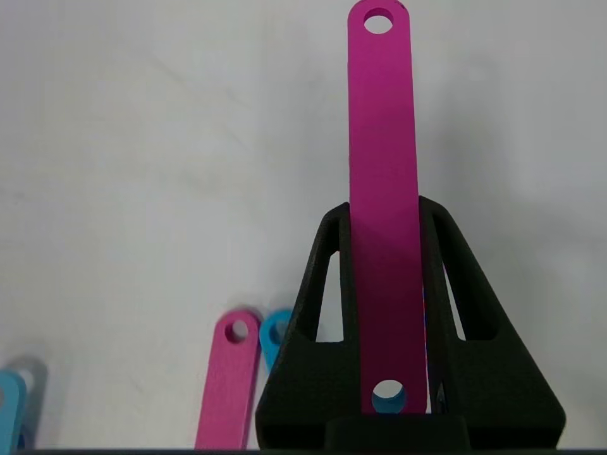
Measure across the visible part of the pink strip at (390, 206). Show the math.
True size ≈ 2.0 cm
Edges: (349, 208), (418, 205)
Size in pixels = √((418 - 349)² + (208 - 205)²) = 69 px
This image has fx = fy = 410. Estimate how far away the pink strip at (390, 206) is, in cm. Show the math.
Depth = focal length · true size / size in pixels = 410 · 2.0 / 69 = 11.9 cm
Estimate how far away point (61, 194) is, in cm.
18.0
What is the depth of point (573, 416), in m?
0.16
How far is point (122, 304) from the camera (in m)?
0.17
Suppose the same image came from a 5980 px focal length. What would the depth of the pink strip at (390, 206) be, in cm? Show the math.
Depth = focal length · true size / size in pixels = 5980 · 2.0 / 69 = 173.3 cm
